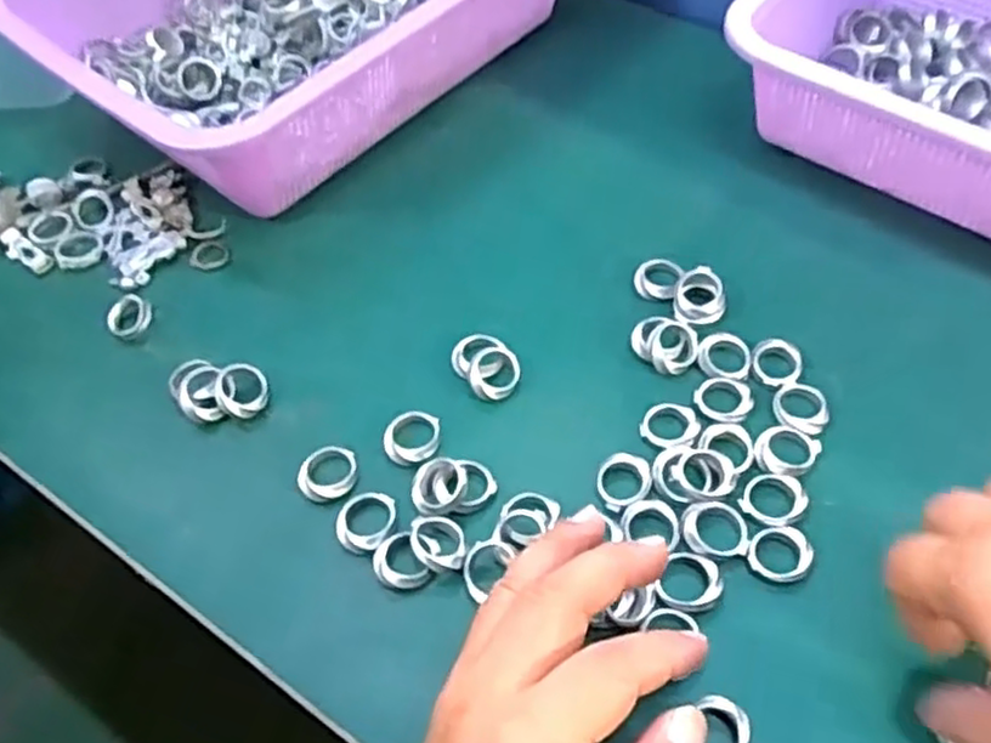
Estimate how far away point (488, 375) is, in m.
0.37
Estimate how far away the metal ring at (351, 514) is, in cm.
33.8
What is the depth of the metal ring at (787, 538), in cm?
32.2
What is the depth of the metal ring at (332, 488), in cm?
35.5
